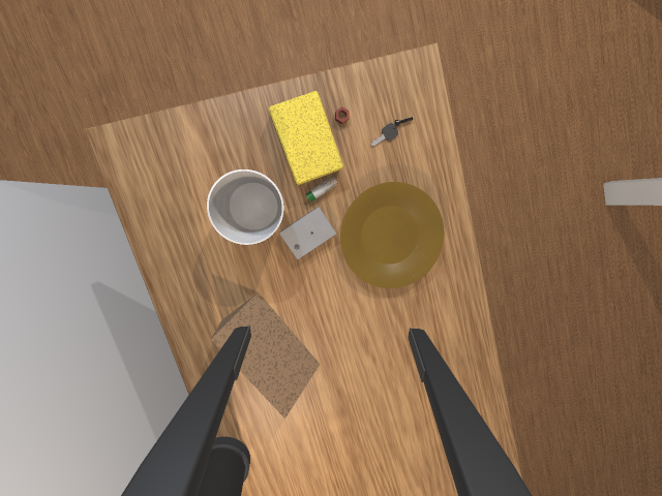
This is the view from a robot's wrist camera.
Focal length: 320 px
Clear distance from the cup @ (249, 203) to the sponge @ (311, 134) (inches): 1.1
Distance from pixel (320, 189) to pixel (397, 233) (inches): 5.6
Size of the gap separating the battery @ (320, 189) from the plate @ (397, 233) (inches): 1.4
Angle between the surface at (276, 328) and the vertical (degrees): 46
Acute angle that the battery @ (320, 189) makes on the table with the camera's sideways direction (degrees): 33
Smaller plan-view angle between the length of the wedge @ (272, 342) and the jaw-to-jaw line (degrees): 52
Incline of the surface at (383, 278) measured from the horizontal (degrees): 23
